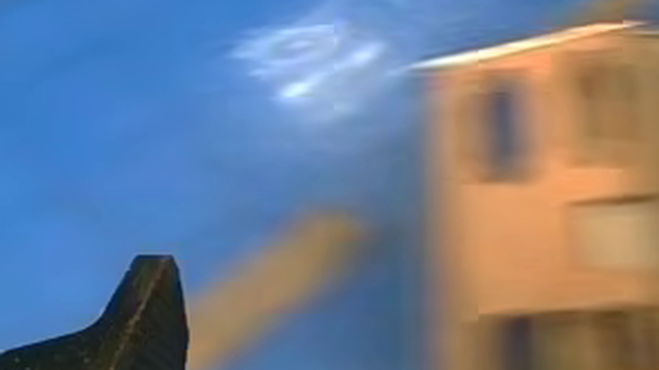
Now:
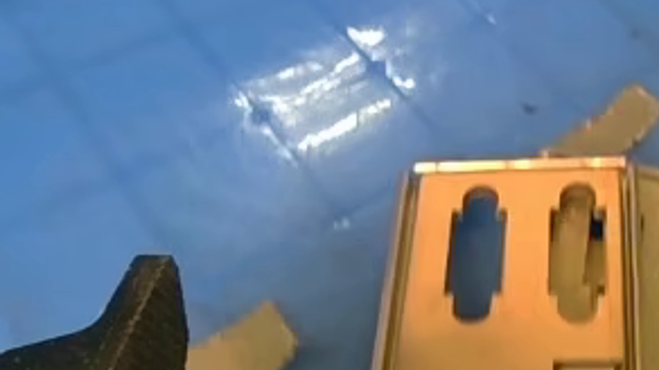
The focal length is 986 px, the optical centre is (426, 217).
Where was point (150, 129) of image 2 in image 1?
[197, 84]
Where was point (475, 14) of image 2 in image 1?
out of view
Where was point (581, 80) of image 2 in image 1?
out of view
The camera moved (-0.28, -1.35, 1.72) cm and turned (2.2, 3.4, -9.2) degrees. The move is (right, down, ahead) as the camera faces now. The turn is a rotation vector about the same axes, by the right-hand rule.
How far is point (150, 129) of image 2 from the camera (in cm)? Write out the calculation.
Match in image 1: (197, 84)
Lens distortion: small
With the camera's turn undone = (197, 84) rotated by (-2.2, -3.4, 9.2) degrees = (158, 81)
Disparity in y = 81 - 129 = -48 px
Pixels from centre = 81 - 217 = -136 px
Depth = (focal length · move down - pixels from centre · move ahead) / disparity = (986 · (-1.35) - (-136) · 1.72) / (-48) = (-1331.1 - (-233.92)) / (-48) = -1097.18 / (-48) = 22.9 cm
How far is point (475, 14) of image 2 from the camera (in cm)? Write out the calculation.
Match in image 1: out of view, so can't triangulate
Estimated depth ≈ 26.1 cm
